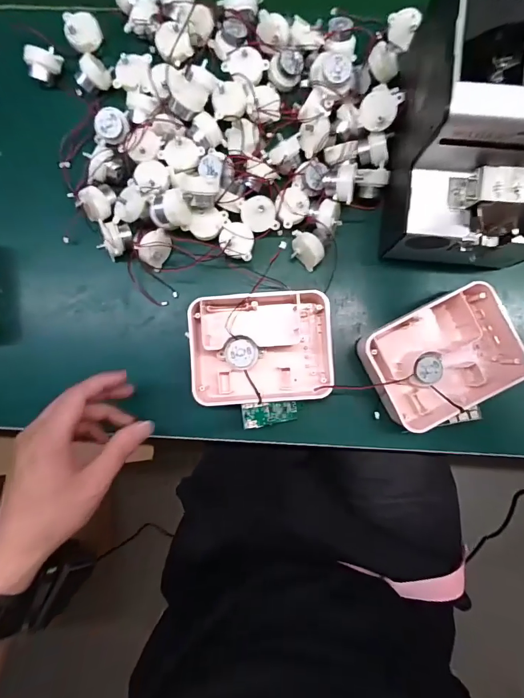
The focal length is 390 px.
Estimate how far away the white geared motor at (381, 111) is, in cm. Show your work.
Endpoints: (388, 87), (367, 131)
Real size ≈ 4.4 cm
Apparent size = √((388 - 367)² + (131 - 87)²) = 49 px
Depth = focal length × real size / apparent size = 390 × 4.4 / 49 = 35.0 cm
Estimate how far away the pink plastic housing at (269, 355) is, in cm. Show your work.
Endpoints: (189, 348), (333, 348)
Real size ≈ 13.7 cm
Apparent size = 333 - 189 = 144 px
Depth = focal length × real size / apparent size = 390 × 13.7 / 144 = 37.1 cm
